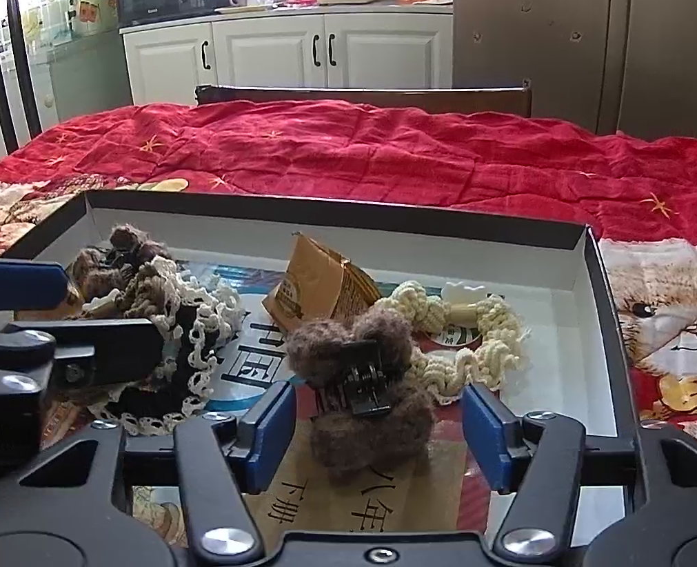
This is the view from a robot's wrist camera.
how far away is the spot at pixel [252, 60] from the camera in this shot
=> 1710 millimetres.
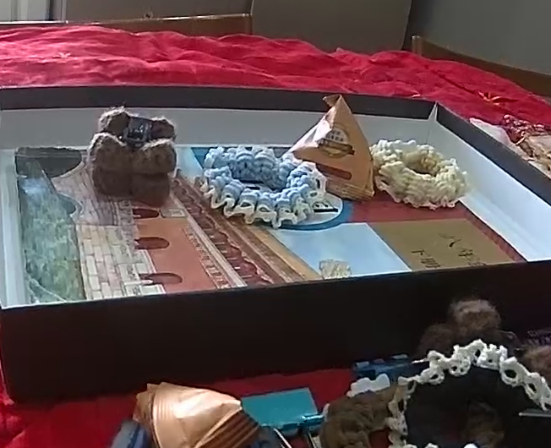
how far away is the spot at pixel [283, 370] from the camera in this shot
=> 227 millimetres.
